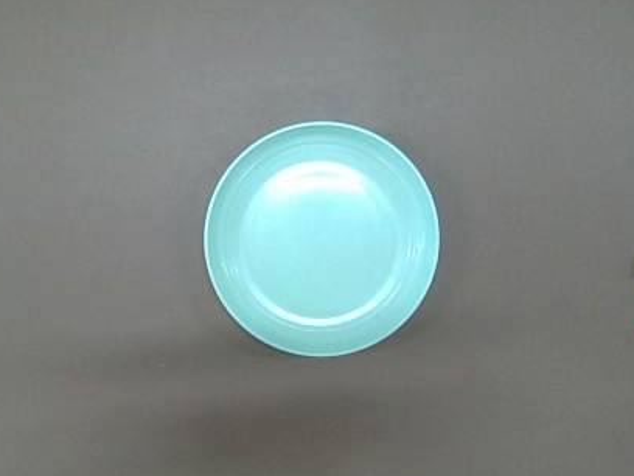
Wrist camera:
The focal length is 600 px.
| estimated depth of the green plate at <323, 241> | 0.53 metres |
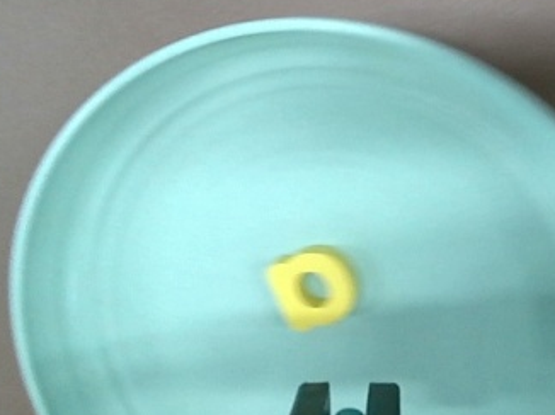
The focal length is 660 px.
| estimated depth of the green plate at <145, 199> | 0.22 metres |
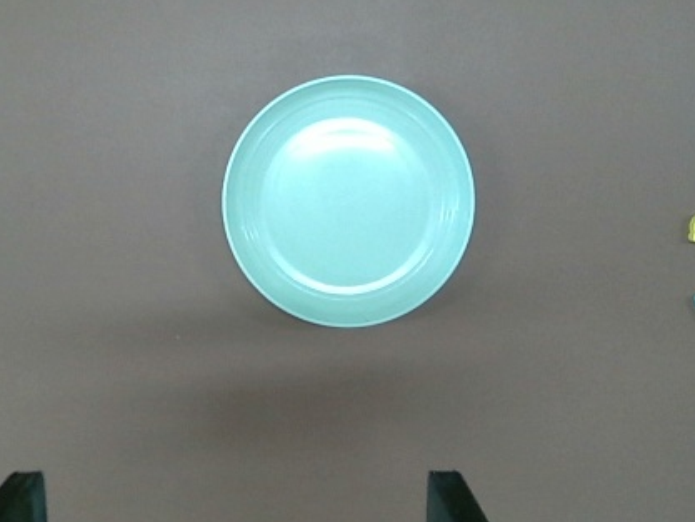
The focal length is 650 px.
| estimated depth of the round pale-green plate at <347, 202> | 0.53 metres |
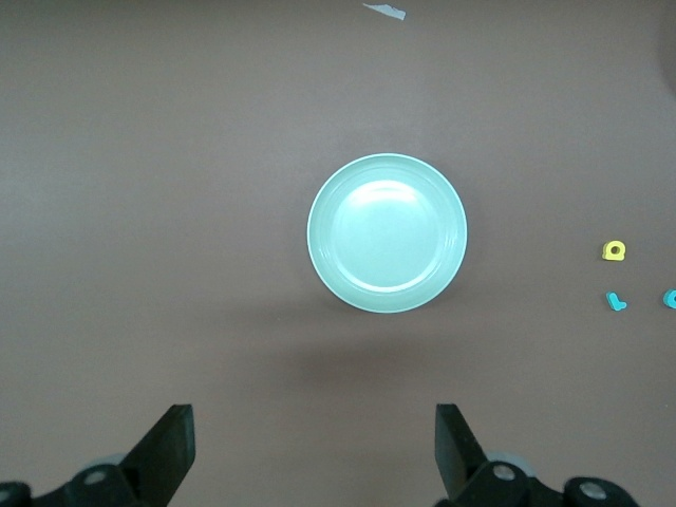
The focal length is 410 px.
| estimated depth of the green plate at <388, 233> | 0.53 metres |
